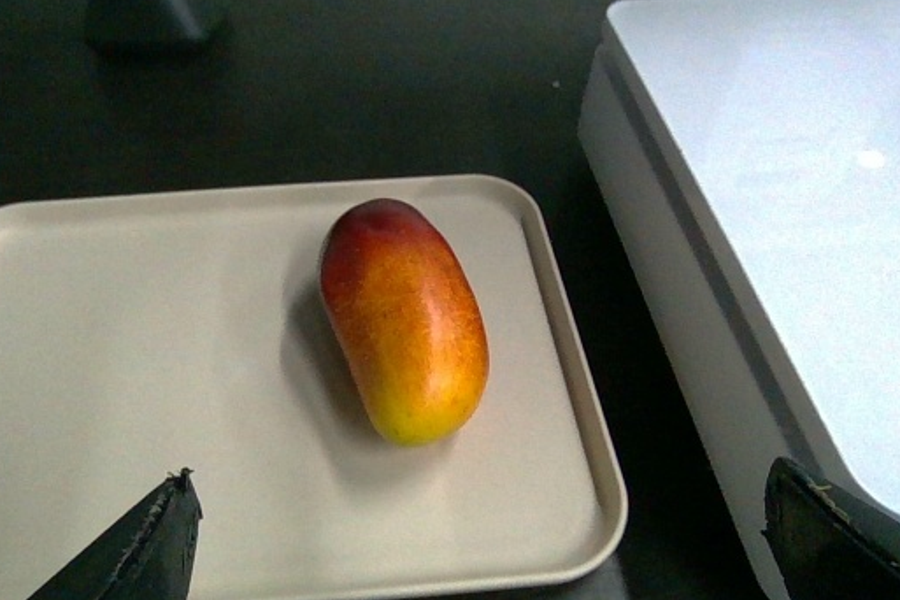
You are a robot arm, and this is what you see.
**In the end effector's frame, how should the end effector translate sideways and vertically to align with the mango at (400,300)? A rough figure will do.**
Left: 13 millimetres, down: 58 millimetres.

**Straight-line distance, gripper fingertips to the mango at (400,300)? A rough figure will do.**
170 millimetres.

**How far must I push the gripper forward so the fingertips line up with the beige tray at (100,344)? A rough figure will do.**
201 millimetres.

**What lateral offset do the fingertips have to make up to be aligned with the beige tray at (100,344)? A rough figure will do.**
Left: 152 millimetres.

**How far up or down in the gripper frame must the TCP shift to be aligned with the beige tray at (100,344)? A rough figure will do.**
Down: 104 millimetres.

